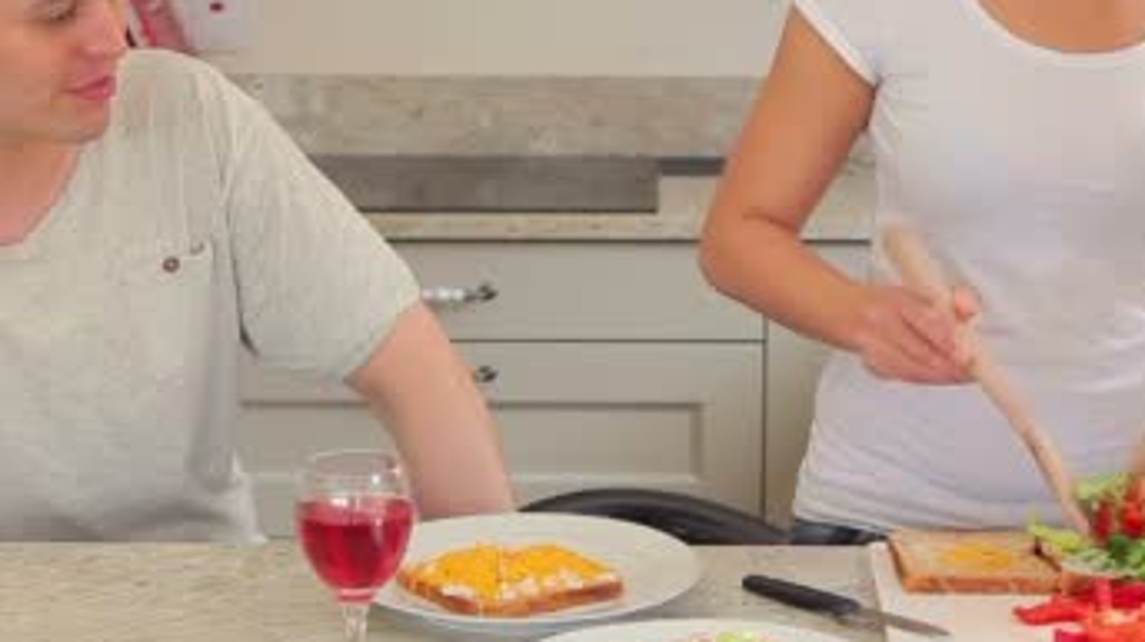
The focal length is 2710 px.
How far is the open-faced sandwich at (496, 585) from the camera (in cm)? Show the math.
Edges: (397, 579), (622, 579)
True size ≈ 14.8 cm
Size in the image = 622 - 397 = 225 px
Depth = focal length * true size / size in the image = 2710 * 14.8 / 225 = 178.3 cm
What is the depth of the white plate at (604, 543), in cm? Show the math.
Edges: (379, 591), (700, 559)
True size ≈ 22.4 cm
Size in the image = sqrt((700 - 379)^2 + (591 - 559)^2) = 323 px
Depth = focal length * true size / size in the image = 2710 * 22.4 / 323 = 187.9 cm
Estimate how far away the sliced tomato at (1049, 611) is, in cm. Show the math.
Edges: (1014, 615), (1095, 605)
True size ≈ 5.2 cm
Size in the image = sqrt((1095 - 1014)^2 + (615 - 605)^2) = 82 px
Depth = focal length * true size / size in the image = 2710 * 5.2 / 82 = 171.9 cm
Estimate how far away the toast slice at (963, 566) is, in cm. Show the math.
Edges: (892, 566), (1057, 568)
True size ≈ 11.1 cm
Size in the image = sqrt((1057 - 892)^2 + (568 - 566)^2) = 165 px
Depth = focal length * true size / size in the image = 2710 * 11.1 / 165 = 182.3 cm
